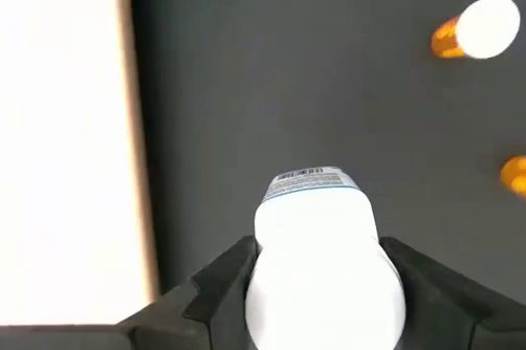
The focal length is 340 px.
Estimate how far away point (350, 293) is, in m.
0.082
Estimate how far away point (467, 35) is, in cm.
17.0
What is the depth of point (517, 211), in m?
0.251
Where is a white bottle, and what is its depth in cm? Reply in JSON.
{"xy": [326, 293], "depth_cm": 8.2}
